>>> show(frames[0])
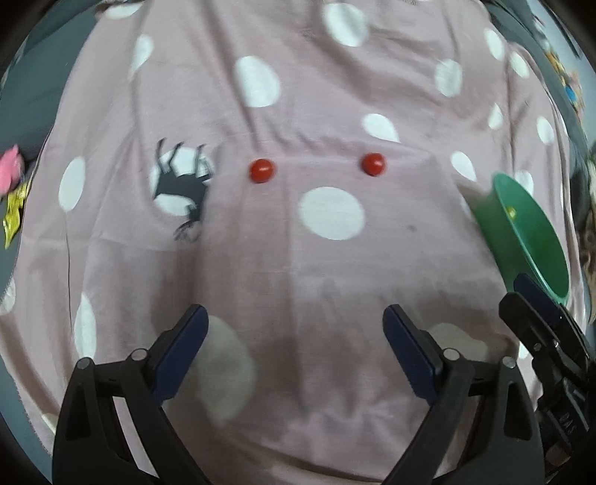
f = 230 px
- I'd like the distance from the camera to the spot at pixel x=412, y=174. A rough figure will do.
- 11 inches
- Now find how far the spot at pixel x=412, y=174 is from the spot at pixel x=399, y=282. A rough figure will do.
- 6 inches
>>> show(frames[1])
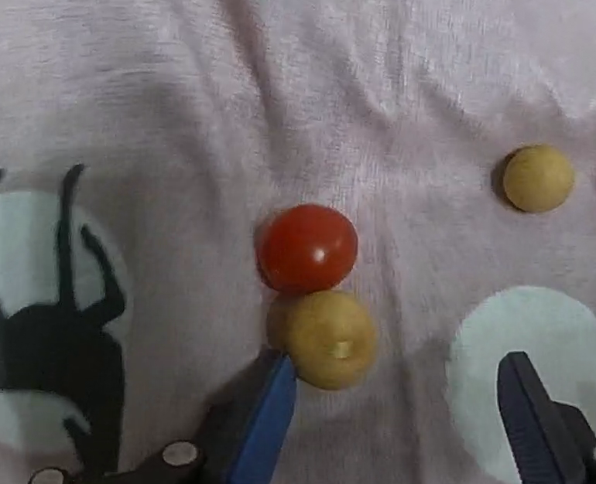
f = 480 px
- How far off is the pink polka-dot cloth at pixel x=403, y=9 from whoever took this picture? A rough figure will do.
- 5 inches
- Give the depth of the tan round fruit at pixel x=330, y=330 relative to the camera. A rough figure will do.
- 5 inches
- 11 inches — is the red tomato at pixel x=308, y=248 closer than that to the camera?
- Yep
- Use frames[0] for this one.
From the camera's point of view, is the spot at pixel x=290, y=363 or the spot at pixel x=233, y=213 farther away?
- The spot at pixel x=233, y=213
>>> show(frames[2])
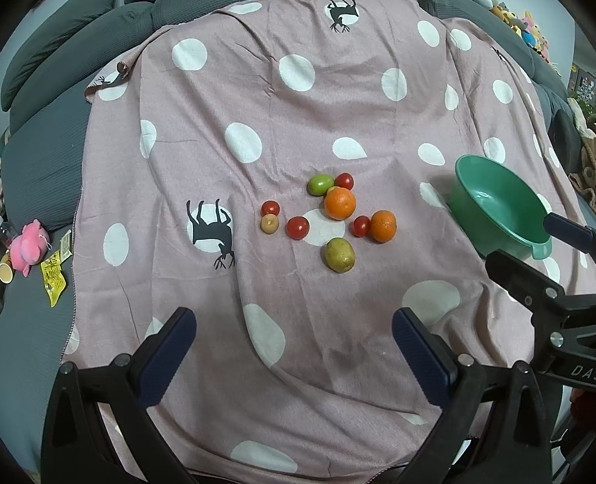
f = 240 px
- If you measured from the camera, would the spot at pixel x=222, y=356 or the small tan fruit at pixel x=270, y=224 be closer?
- The spot at pixel x=222, y=356
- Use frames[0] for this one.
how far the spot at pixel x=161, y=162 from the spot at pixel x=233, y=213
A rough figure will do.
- 4 inches
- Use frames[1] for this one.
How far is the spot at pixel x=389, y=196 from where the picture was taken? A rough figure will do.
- 6 inches
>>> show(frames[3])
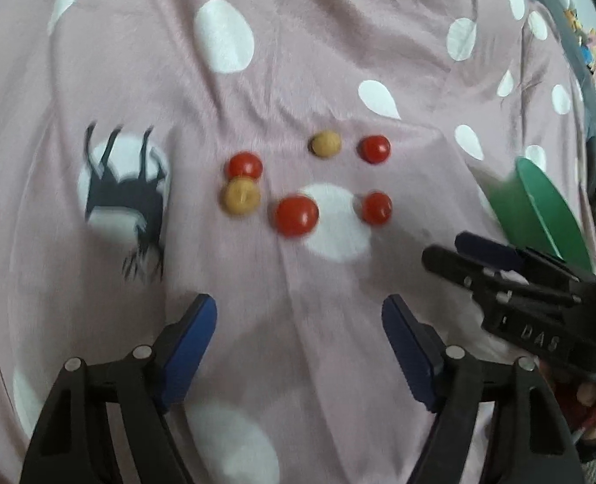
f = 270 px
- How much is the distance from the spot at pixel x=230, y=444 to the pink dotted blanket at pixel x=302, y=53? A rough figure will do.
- 12 inches
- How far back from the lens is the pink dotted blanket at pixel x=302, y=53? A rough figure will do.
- 8 inches
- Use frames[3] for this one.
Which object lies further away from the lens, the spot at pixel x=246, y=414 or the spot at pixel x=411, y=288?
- The spot at pixel x=411, y=288
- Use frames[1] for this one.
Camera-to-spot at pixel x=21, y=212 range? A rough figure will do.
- 4 inches
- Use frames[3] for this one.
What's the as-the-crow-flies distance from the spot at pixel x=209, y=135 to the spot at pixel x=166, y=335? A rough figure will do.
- 5 inches
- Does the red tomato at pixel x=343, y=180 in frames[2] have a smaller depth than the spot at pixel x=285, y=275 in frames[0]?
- Nope
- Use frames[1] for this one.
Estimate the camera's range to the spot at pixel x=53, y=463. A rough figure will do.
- 4 inches
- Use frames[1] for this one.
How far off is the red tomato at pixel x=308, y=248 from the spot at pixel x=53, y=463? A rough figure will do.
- 4 inches
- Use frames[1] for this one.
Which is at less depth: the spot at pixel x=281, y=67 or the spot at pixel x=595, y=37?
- The spot at pixel x=281, y=67
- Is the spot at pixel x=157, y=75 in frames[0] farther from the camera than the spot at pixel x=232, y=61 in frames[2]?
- Nope
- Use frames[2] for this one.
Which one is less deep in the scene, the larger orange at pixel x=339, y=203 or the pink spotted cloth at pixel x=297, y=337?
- The pink spotted cloth
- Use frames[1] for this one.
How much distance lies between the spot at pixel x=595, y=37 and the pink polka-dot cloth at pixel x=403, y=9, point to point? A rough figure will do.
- 4 inches
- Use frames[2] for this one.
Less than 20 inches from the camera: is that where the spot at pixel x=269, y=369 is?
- Yep
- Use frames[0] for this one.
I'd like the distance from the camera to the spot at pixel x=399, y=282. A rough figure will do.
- 8 inches
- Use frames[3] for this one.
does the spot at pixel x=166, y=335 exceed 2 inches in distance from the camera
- Yep
